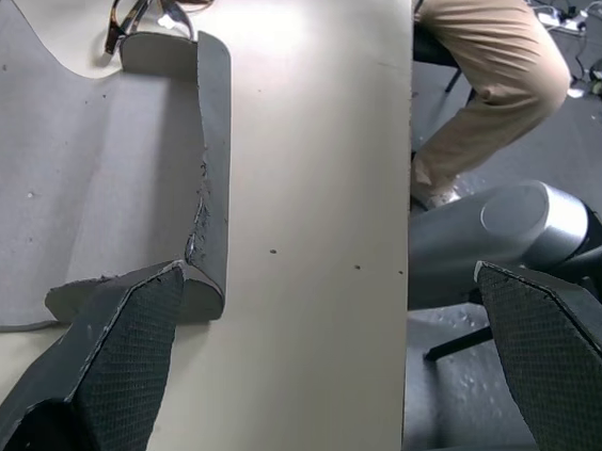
how far away is the spot at <336, 224> from the camera in this shot
A: 4.1 inches
B: 7.8 inches
=> B: 7.8 inches
The spot at <79, 130> — depth?
A: 17.9 inches
B: 3.9 inches
C: 8.3 inches
D: 38.5 inches
=> C: 8.3 inches
I want the depth gap: how far behind the spot at <494, 277> is the case near <77, 163>?
A: 3.9 inches
B: 2.0 inches
=> A: 3.9 inches
Distance of the spot at <256, 439> from camera < 3 inches?
A: Yes
B: No
=> B: No
Give me the range from the camera to the spot at <450, 14>.
A: 11.0 inches
B: 16.2 inches
C: 24.0 inches
D: 35.5 inches
=> D: 35.5 inches
Estimate how far from the lens the spot at <54, 133> is.
A: 5.1 inches
B: 3.2 inches
C: 8.2 inches
D: 2.0 inches
=> C: 8.2 inches
Tell me the distance from the viewpoint to the spot at <351, 370>.
A: 6.1 inches
B: 11.8 inches
=> A: 6.1 inches
